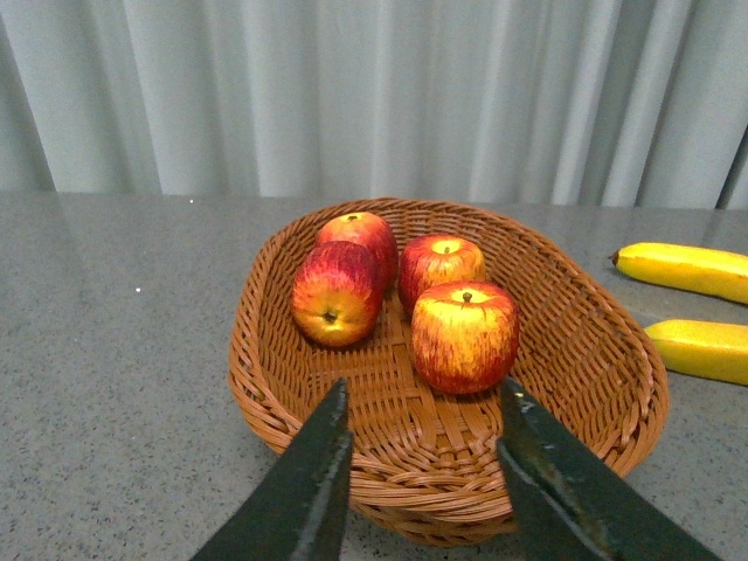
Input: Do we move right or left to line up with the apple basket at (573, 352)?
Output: right
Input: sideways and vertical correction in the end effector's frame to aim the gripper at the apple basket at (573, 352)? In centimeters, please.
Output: right by 11.9 centimeters and down by 11.5 centimeters
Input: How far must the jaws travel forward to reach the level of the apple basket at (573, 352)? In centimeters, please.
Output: about 15.9 centimeters
